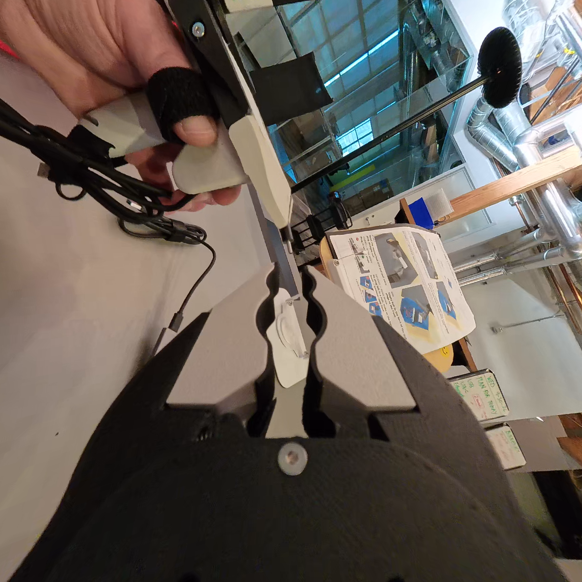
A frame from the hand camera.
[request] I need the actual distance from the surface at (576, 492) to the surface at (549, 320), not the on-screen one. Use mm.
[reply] Just about 4405 mm.
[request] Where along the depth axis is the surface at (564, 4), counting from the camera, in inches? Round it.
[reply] 76 in or so.
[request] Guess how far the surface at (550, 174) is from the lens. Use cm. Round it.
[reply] I'd estimate 214 cm.
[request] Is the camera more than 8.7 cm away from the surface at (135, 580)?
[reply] Nope.
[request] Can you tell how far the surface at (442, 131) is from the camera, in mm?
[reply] Around 4118 mm.
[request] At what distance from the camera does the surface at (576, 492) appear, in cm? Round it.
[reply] That's 497 cm.
